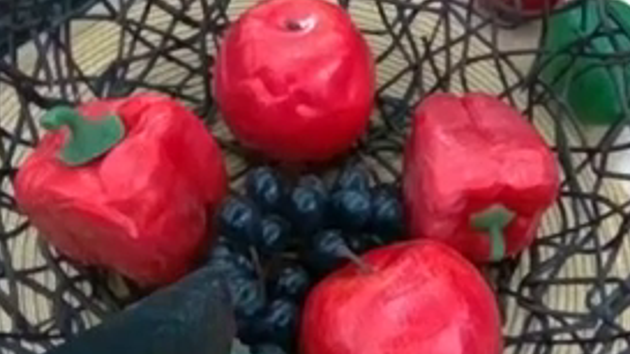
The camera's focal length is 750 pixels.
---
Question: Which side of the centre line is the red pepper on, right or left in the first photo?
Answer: right

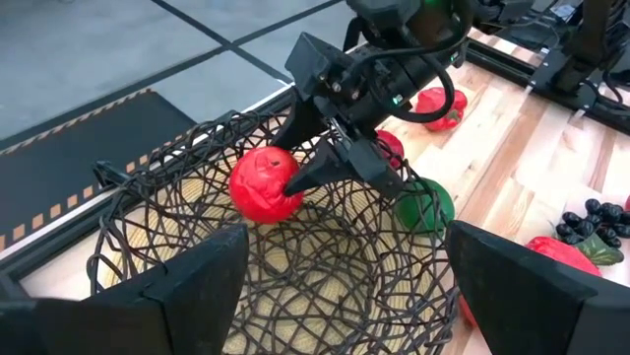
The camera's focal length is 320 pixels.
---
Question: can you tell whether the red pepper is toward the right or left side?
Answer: right

